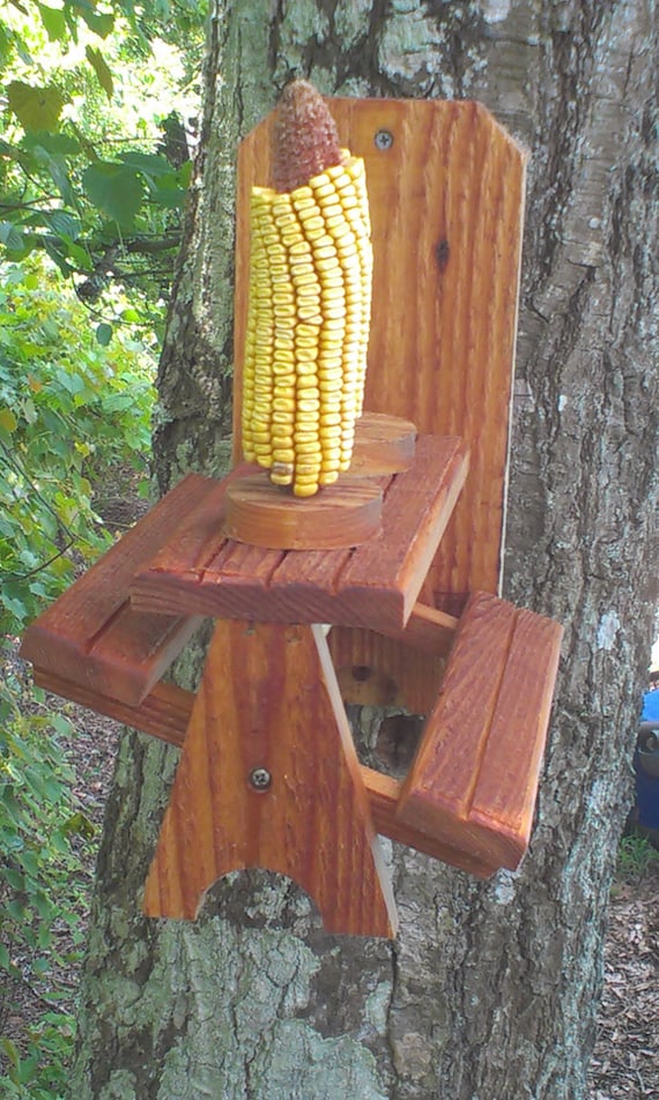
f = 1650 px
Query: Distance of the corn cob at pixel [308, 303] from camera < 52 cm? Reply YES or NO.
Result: NO
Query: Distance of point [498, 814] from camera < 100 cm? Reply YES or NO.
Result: YES
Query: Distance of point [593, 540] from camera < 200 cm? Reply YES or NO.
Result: YES
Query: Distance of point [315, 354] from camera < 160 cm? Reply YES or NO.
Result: YES
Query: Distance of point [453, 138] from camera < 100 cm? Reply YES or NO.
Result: YES
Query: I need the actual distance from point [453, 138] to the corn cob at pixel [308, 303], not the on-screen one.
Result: 0.20 m
